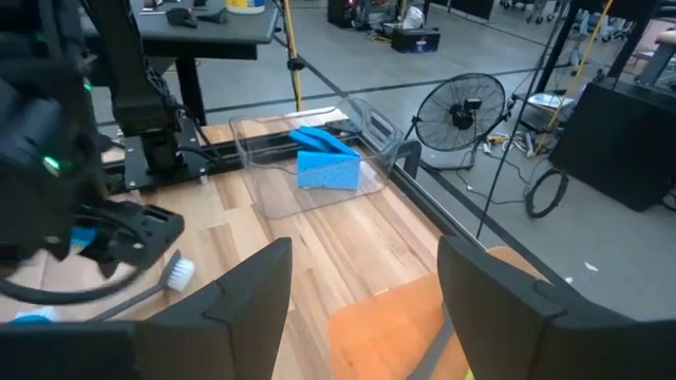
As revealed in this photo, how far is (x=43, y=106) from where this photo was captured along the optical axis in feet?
0.599

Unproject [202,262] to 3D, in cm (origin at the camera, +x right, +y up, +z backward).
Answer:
(-17.7, -9.4, -45.5)

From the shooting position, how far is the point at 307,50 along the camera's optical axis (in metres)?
3.938

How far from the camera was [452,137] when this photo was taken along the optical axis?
6.820 feet

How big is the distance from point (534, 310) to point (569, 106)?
9.847 ft

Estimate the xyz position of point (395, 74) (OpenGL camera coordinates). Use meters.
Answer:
(0.612, 1.193, -3.466)

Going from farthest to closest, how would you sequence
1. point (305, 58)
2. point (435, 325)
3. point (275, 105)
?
point (305, 58), point (275, 105), point (435, 325)

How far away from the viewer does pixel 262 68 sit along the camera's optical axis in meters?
3.402

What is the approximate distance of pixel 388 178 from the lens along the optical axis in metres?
0.625

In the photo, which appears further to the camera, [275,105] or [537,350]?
[275,105]

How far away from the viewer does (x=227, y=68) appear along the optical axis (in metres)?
3.338

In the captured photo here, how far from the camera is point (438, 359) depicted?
0.366 meters

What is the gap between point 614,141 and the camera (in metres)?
1.910

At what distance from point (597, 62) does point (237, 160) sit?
4.053 meters

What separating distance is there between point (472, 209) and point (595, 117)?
90.8 cm

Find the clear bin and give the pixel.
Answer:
(317, 168)

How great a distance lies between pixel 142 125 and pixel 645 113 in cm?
229.5

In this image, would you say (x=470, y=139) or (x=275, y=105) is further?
(x=275, y=105)
